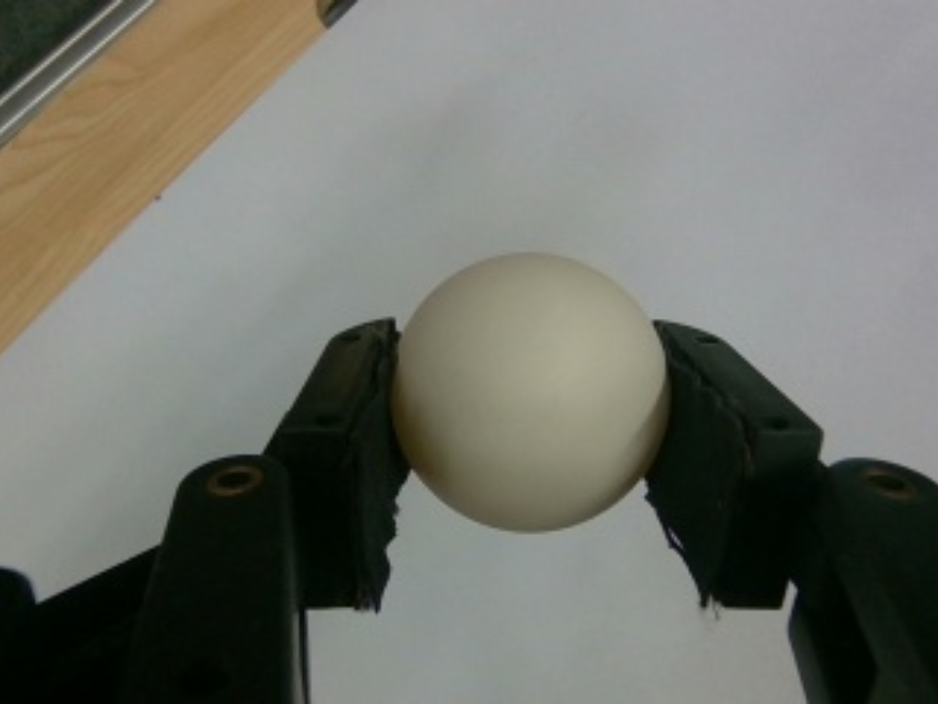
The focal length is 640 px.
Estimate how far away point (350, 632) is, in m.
0.247
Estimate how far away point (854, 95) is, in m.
0.300
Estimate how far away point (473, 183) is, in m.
0.292
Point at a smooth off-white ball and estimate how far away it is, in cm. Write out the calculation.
Position in the image: (529, 403)
Endpoints: (394, 391), (666, 391)
Apparent size = 666 - 394 = 272 px
Real size ≈ 3.9 cm
Distance from the camera = focal length × real size / apparent size = 640 × 3.9 / 272 = 9.2 cm
